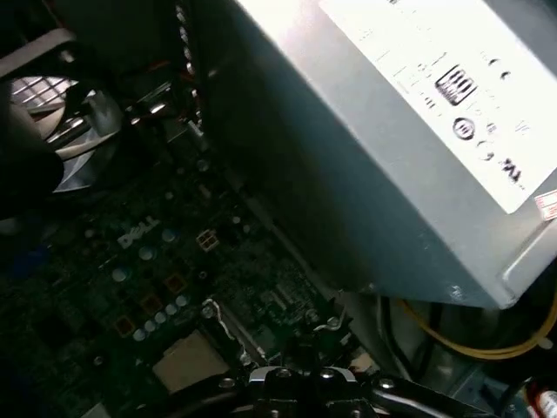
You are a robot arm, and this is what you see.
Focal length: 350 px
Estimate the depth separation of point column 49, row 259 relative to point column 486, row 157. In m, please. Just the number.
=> 0.111
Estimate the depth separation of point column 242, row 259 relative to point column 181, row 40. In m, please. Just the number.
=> 0.077
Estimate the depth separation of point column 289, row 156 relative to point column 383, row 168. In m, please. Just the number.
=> 0.048
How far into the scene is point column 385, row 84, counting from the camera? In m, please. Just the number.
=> 0.092
